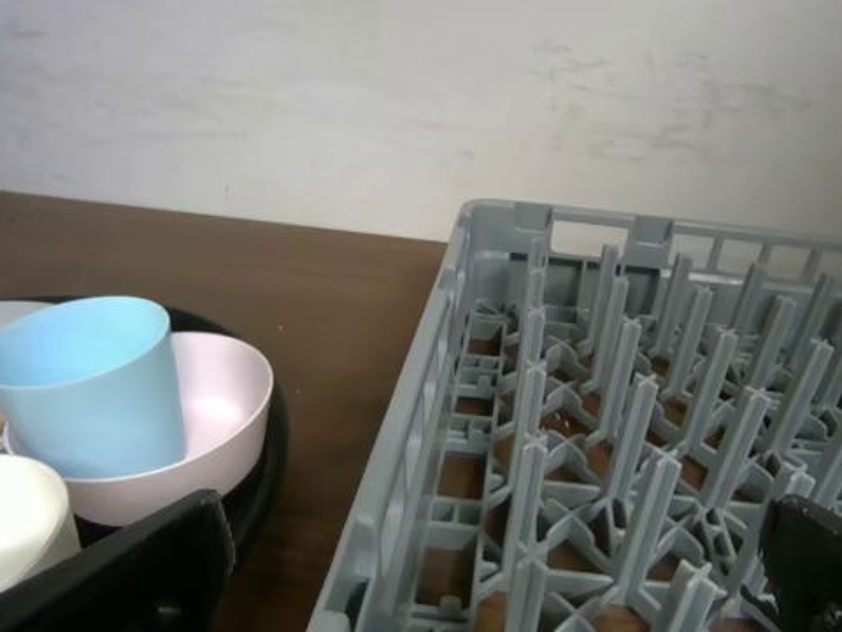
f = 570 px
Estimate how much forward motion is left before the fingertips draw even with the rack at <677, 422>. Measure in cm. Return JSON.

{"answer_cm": 24.2}

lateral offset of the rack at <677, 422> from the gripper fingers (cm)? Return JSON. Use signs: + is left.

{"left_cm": -11.8}

